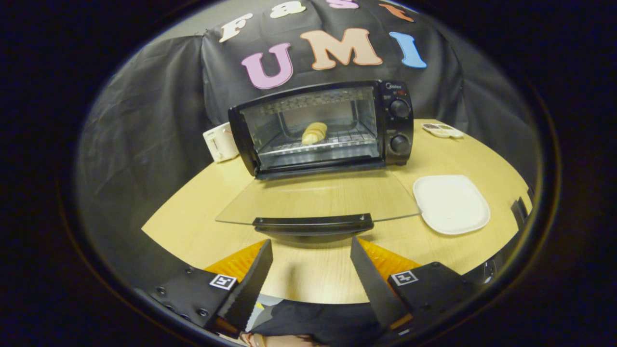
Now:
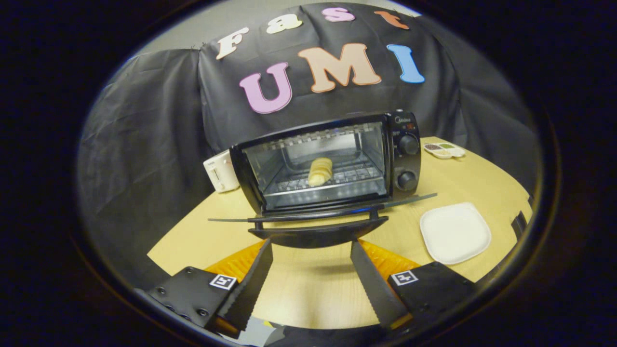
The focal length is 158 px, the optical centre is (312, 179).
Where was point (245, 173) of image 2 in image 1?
[242, 134]
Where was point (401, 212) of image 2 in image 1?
[395, 177]
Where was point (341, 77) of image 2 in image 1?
[342, 57]
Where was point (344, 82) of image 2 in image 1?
[345, 61]
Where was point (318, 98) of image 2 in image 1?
[318, 75]
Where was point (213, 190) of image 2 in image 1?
[211, 160]
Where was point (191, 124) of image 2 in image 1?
[192, 102]
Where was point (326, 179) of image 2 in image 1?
[319, 138]
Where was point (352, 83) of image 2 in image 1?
[352, 62]
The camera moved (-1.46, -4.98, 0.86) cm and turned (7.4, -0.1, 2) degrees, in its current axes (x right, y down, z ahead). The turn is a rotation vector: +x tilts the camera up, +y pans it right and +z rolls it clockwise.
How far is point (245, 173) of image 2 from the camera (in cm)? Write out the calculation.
In image 1: (242, 134)
Lens distortion: too large to triangulate
Estimated depth ≈ 28.3 cm
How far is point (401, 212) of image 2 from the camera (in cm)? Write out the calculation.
In image 1: (395, 177)
Lens distortion: too large to triangulate
Estimated depth ≈ 27.5 cm
